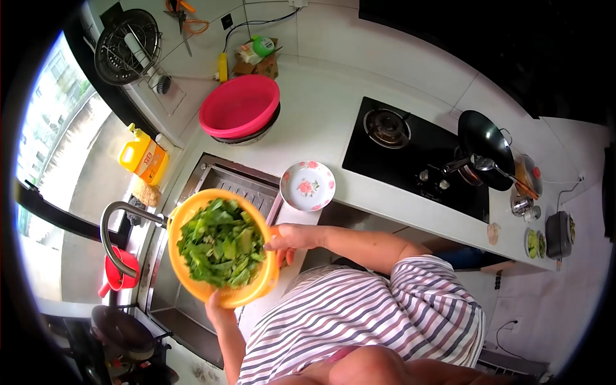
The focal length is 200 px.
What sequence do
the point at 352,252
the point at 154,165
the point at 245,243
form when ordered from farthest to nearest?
the point at 154,165, the point at 245,243, the point at 352,252

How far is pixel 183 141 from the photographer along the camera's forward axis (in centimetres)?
66.9

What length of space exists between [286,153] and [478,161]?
84.8 centimetres

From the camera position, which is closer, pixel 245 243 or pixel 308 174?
pixel 245 243

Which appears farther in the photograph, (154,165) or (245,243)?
(154,165)

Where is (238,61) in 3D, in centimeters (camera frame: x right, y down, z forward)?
(-37.1, -61.2, 71.5)

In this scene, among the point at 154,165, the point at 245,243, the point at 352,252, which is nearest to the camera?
the point at 352,252

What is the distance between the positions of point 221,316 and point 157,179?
0.62 metres

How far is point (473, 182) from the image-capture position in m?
0.69

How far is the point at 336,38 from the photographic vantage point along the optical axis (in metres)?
0.69

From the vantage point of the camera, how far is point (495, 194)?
2.176ft

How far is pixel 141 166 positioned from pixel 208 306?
1.823ft

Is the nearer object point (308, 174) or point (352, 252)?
point (352, 252)

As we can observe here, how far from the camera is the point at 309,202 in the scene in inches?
24.62

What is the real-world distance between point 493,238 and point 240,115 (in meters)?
1.12

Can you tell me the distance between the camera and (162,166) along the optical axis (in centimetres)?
61.8

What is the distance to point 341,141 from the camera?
2.539ft

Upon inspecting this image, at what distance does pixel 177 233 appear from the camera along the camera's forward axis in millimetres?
384

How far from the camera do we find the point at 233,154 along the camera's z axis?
2.337ft

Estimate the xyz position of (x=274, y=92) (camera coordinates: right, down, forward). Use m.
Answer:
(-0.154, -0.350, 0.615)

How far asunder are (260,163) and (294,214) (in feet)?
0.77

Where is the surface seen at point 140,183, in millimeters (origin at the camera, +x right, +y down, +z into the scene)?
(-723, -37, 559)

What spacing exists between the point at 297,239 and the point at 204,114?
608 mm
